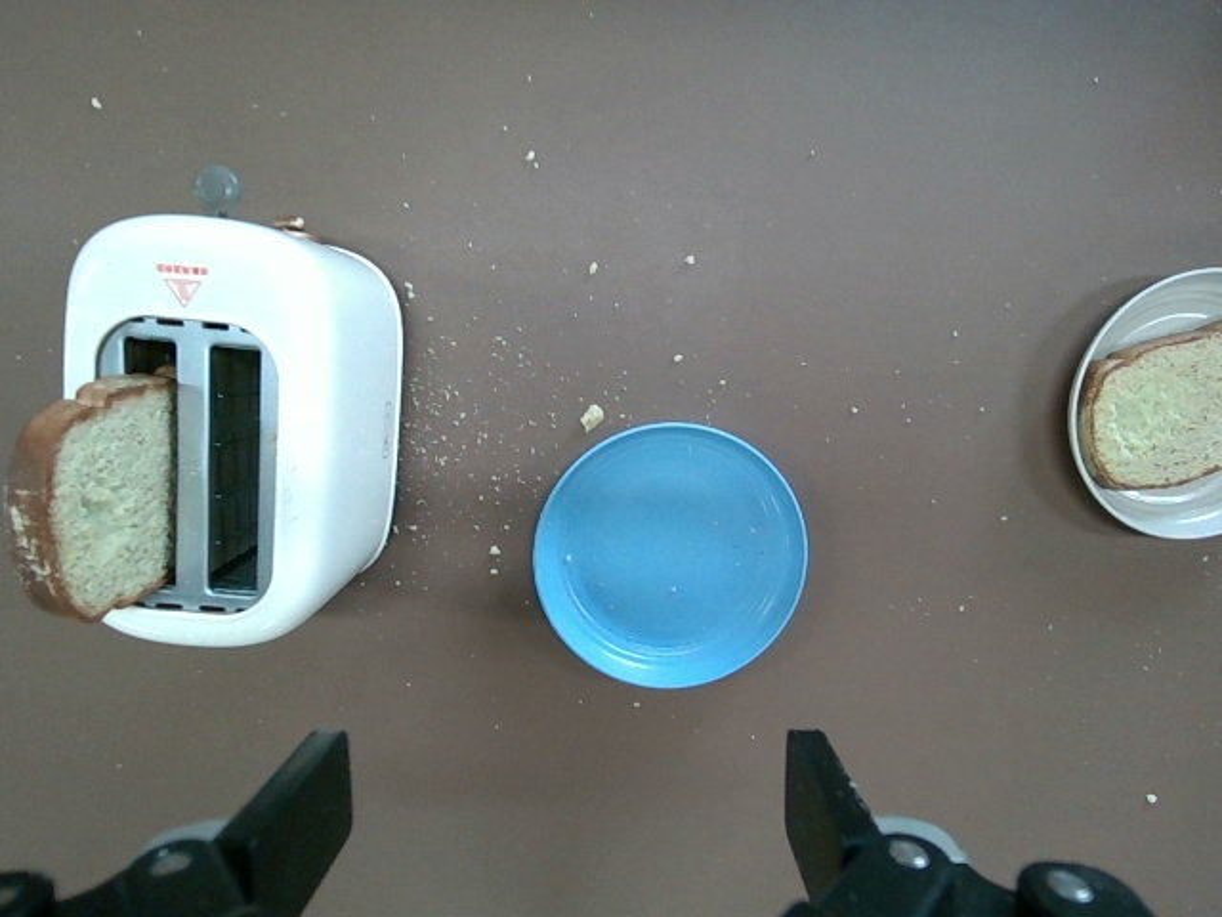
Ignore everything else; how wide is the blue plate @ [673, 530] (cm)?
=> 20 centimeters
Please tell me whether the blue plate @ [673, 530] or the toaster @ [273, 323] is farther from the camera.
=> the blue plate
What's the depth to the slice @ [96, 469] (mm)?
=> 325 millimeters
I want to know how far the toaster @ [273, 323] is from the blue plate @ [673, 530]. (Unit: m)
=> 0.30 meters
